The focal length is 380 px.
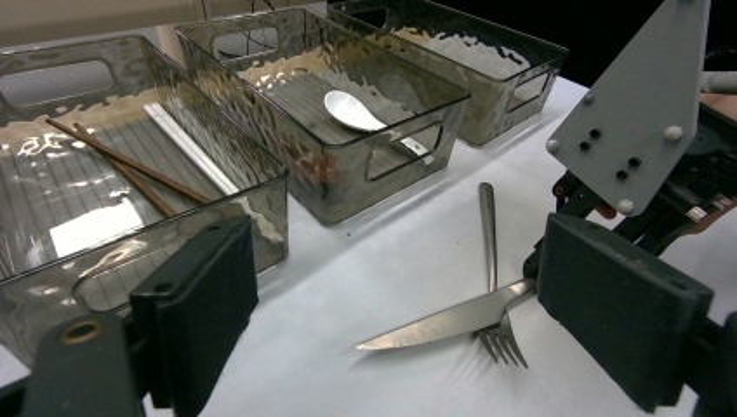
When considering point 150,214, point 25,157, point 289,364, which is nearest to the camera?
point 289,364

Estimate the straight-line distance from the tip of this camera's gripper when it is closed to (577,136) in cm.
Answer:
12.0

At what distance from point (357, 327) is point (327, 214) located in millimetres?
89

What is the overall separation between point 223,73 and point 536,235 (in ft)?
0.979

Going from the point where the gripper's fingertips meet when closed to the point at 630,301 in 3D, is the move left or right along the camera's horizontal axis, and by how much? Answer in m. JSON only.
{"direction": "right", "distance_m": 0.039}

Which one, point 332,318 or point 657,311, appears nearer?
point 657,311

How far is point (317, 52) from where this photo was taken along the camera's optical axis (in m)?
0.463

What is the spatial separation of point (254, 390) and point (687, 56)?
0.245 m

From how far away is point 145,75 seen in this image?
0.366 metres

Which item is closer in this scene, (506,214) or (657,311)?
(657,311)

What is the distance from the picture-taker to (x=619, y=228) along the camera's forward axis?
0.707 ft

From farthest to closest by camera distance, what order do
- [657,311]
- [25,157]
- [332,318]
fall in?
[25,157]
[332,318]
[657,311]

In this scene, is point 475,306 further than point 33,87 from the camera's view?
No

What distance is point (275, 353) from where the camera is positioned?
0.718 feet

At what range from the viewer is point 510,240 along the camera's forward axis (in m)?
0.304

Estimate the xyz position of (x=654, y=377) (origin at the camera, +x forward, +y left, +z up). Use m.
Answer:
(0.065, -0.050, -0.029)

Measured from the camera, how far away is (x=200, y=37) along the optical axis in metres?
0.389

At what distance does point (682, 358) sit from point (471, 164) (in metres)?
0.327

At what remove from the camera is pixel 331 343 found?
0.227 m

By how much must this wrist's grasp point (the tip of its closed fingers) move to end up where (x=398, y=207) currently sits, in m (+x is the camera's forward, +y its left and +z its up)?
(0.206, -0.016, 0.009)

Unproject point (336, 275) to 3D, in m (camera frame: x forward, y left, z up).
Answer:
(0.263, 0.022, -0.046)

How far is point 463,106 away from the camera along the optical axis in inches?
12.45

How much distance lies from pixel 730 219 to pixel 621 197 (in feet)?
0.964

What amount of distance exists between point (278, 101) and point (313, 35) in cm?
9.8

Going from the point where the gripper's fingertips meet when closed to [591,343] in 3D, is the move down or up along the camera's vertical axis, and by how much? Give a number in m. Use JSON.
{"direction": "down", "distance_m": 0.021}

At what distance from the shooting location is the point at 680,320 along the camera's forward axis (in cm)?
6.1

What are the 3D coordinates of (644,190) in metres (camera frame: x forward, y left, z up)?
(0.161, -0.118, 0.008)
